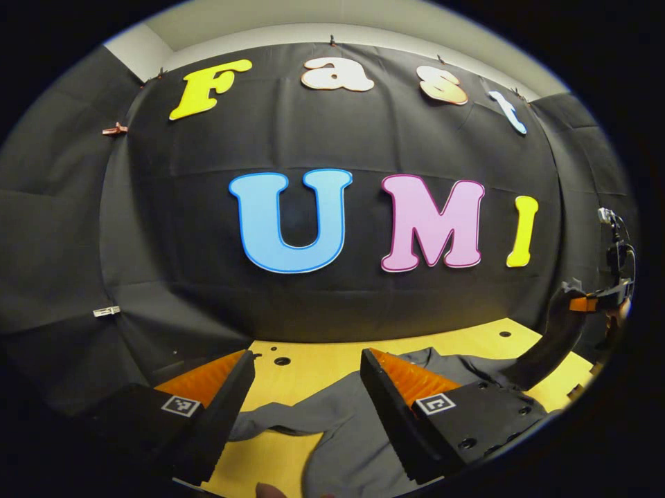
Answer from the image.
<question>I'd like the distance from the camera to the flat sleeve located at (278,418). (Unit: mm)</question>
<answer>It's 331 mm away.</answer>
